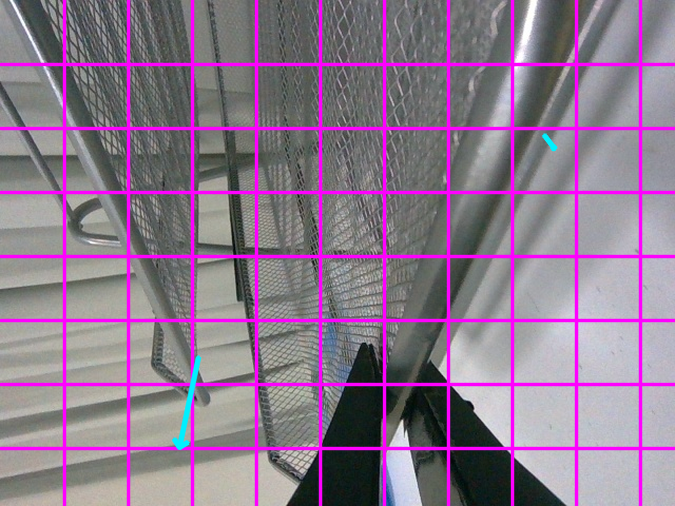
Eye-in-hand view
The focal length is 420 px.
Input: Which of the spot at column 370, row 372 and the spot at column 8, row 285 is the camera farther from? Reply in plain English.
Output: My answer is the spot at column 8, row 285.
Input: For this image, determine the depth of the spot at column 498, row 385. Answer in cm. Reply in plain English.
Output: The depth is 21.4 cm.
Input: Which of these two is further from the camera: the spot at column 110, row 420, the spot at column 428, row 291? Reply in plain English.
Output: The spot at column 110, row 420, I'd say.
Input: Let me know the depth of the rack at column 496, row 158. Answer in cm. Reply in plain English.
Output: Maybe 5.6 cm.
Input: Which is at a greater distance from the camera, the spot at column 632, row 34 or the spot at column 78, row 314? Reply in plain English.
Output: The spot at column 78, row 314, by depth.
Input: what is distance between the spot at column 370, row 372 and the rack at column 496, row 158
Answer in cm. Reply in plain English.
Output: Best guess: 4.8 cm.
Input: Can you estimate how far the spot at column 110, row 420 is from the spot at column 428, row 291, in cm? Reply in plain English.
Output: Around 87.2 cm, point to point.
